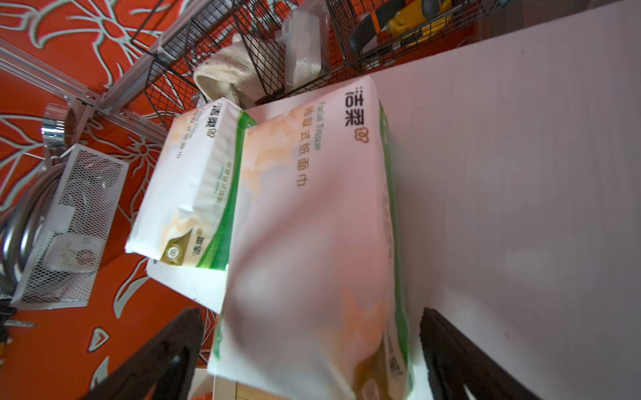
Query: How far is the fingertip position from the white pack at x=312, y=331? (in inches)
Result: 0.5 inches
